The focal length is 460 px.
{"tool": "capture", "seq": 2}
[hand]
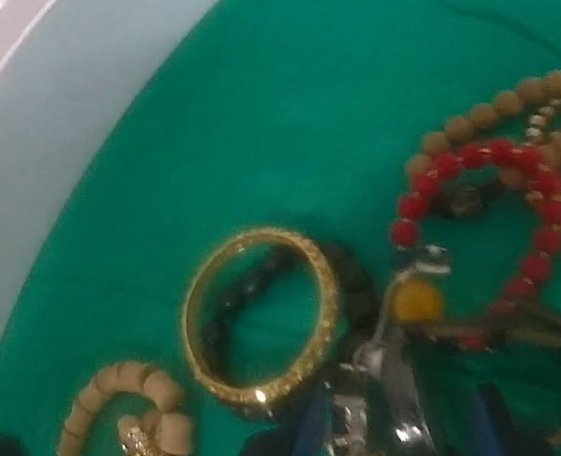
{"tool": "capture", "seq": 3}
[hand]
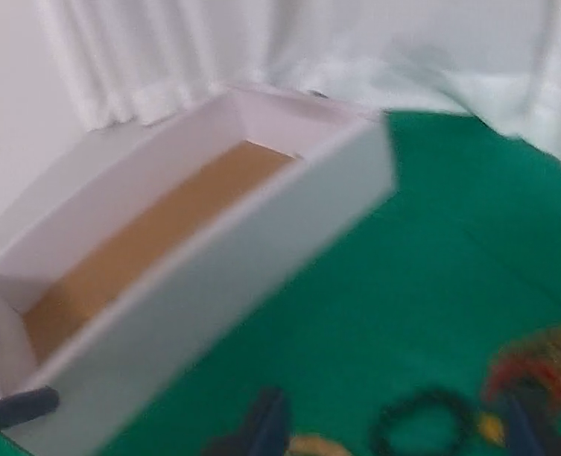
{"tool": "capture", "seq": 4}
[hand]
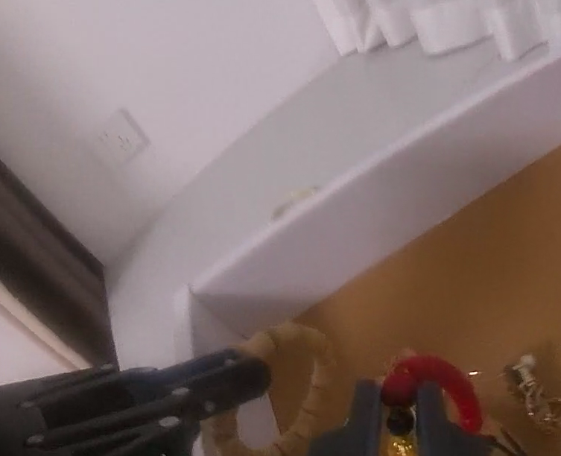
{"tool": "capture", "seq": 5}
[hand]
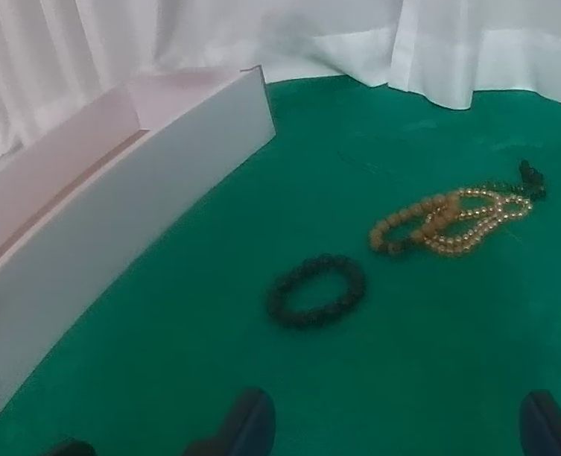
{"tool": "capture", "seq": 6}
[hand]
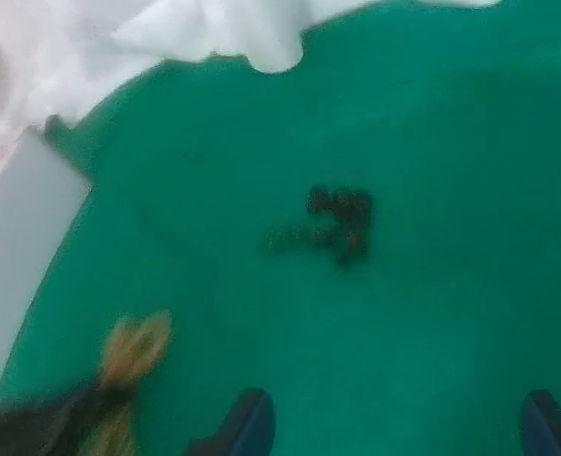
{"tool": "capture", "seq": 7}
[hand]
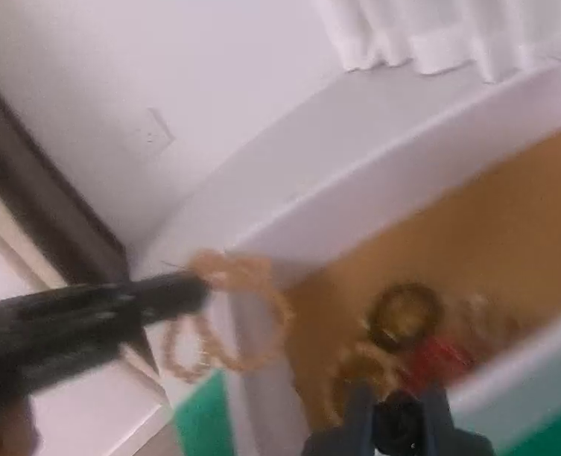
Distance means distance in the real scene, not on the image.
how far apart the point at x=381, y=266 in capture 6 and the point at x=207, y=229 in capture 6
Around 132 millimetres.

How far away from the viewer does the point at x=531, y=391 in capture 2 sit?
Somewhere near 122 millimetres.

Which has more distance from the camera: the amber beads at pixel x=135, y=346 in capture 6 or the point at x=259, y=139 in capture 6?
That would be the point at x=259, y=139 in capture 6.

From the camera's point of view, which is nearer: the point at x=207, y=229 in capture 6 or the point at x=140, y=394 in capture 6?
The point at x=140, y=394 in capture 6, by the look of it.

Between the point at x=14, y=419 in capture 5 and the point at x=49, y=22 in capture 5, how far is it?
792 millimetres or so.

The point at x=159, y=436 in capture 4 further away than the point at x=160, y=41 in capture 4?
No.

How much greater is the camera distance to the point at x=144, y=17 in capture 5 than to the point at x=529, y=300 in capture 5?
The point at x=144, y=17 in capture 5 is farther by 465 millimetres.

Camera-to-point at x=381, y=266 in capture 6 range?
Roughly 207 millimetres from the viewpoint.

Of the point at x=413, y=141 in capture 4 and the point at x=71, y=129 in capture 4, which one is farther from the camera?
That would be the point at x=71, y=129 in capture 4.

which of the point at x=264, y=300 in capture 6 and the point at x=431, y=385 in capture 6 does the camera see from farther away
It would be the point at x=264, y=300 in capture 6.

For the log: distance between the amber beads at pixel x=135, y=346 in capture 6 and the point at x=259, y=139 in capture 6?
approx 163 millimetres

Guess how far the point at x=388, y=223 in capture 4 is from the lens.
That's 402 millimetres.

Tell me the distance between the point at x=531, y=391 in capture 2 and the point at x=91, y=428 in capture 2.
My estimate is 203 millimetres.

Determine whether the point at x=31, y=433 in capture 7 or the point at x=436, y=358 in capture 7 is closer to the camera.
The nearer one is the point at x=31, y=433 in capture 7.

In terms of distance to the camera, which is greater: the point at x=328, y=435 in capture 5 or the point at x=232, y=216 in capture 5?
The more distant is the point at x=232, y=216 in capture 5.

